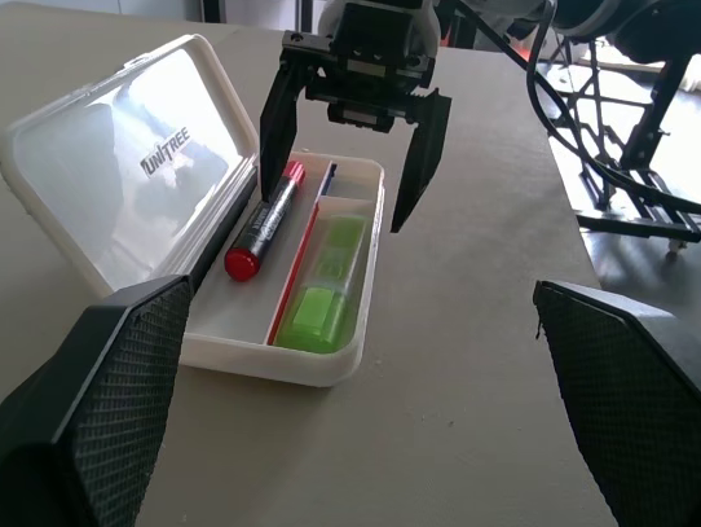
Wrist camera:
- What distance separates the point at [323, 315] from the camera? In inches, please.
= 8.8
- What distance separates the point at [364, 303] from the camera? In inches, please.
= 8.8
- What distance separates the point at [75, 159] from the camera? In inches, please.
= 7.8
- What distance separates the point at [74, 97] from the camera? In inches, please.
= 8.1
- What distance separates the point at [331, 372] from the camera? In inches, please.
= 7.6
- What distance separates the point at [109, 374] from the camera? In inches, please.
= 2.6
